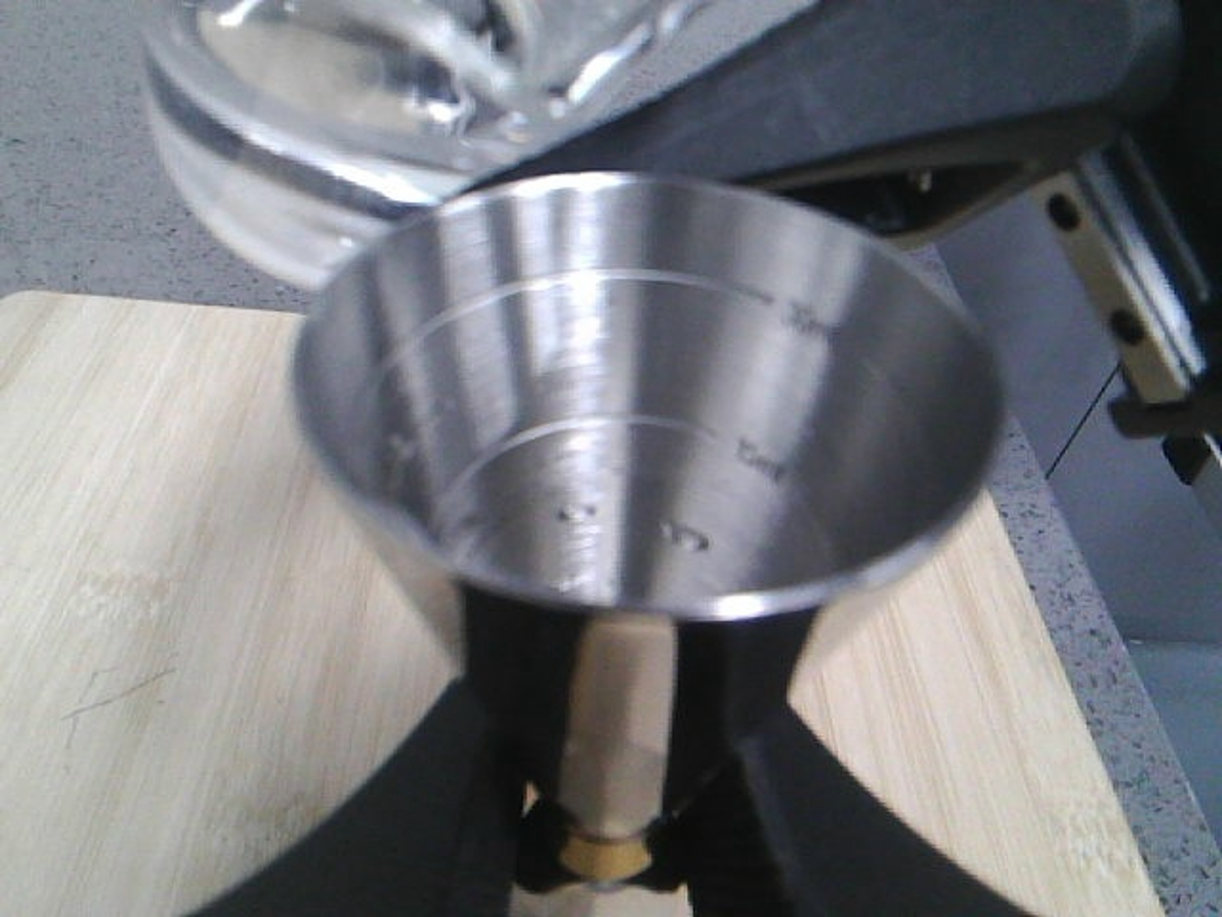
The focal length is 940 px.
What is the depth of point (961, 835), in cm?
19.3
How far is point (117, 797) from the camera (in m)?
0.176
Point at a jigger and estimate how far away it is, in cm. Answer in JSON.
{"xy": [638, 421], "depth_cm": 10.7}
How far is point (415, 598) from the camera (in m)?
0.065
